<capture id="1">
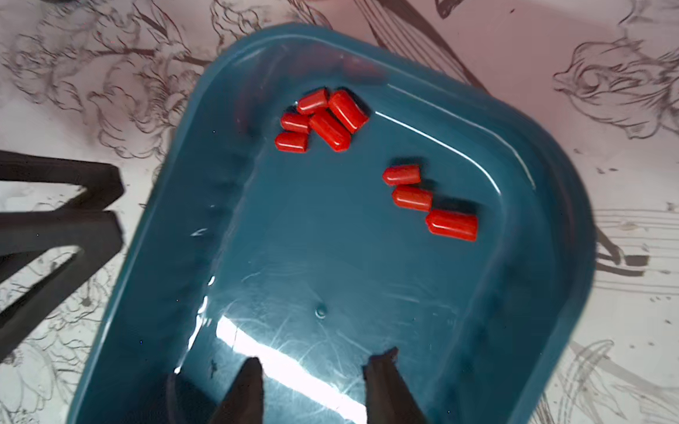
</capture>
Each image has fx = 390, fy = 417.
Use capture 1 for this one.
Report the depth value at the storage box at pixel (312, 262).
8.8 in.
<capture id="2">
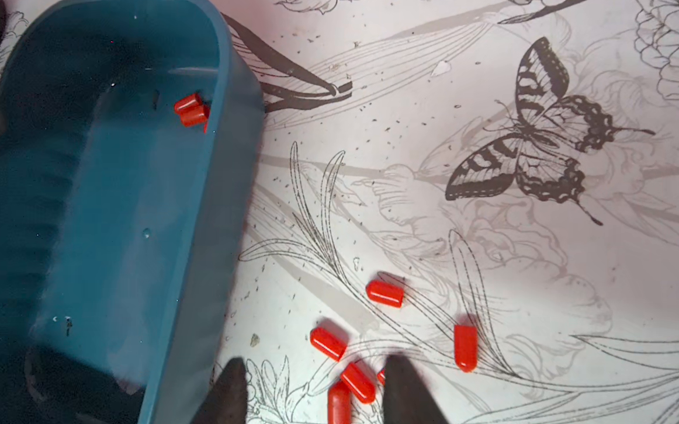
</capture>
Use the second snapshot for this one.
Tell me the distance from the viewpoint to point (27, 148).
9.4 in.
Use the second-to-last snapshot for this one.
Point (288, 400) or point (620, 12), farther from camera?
Point (288, 400).
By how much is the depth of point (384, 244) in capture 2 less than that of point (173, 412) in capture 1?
1.5 in.
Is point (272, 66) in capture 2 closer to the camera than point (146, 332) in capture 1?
No.
